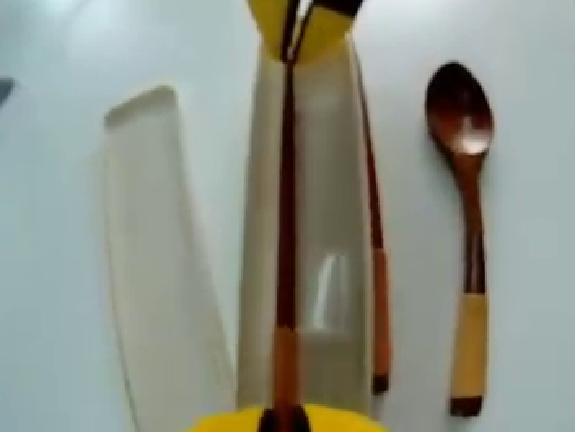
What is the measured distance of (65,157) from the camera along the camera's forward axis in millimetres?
199

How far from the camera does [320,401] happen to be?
0.126m

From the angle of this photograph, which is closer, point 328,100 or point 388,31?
point 328,100

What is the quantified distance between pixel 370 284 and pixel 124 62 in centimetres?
23.7

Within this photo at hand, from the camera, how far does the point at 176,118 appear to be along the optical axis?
19.3 cm

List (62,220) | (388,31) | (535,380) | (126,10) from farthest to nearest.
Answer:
(126,10), (388,31), (62,220), (535,380)

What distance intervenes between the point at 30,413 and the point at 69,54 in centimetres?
30.3

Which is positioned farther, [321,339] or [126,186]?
[126,186]

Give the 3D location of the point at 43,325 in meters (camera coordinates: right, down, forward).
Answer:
(-0.146, 0.060, 0.157)

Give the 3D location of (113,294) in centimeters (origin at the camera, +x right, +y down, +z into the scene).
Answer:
(-9.1, 3.9, 15.8)

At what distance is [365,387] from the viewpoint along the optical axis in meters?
0.125

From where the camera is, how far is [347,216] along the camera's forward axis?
0.512 ft

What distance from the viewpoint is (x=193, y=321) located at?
14.8 centimetres

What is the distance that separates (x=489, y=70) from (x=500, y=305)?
151 mm

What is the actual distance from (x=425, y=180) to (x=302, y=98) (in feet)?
0.262

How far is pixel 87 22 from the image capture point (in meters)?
0.271

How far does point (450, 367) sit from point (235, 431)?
0.326ft

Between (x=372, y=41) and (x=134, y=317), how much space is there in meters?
0.216

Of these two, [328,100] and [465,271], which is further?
[328,100]

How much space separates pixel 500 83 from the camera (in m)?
0.179

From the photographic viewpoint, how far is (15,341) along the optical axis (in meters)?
0.156

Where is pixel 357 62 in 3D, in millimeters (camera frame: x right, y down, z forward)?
(42, -95, 193)

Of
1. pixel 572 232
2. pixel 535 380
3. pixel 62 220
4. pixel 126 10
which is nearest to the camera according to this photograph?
pixel 535 380
